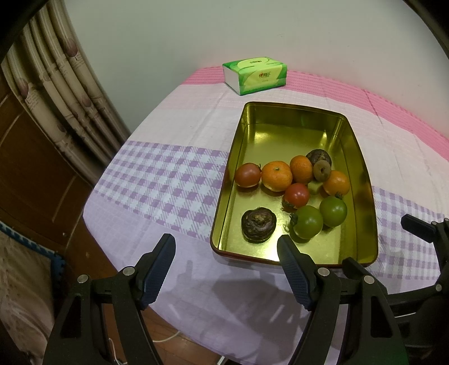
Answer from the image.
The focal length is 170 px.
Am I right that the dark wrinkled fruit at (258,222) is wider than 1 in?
Yep

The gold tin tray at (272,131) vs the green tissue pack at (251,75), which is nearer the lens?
The gold tin tray

